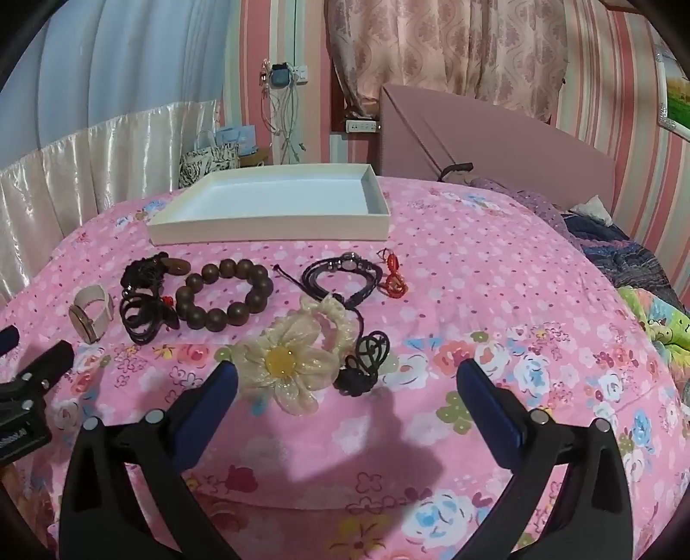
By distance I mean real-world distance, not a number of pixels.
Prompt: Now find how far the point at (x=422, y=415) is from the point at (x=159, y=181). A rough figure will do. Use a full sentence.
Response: The distance of the point at (x=159, y=181) from the point at (x=422, y=415) is about 36 inches.

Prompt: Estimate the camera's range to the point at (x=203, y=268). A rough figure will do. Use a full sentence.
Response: Looking through the camera, the point at (x=203, y=268) is about 10 inches away.

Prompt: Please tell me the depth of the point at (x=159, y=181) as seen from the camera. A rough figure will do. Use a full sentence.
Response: The point at (x=159, y=181) lies at roughly 25 inches from the camera.

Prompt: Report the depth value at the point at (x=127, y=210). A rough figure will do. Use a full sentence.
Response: From where the picture was taken, the point at (x=127, y=210) is about 16 inches away.

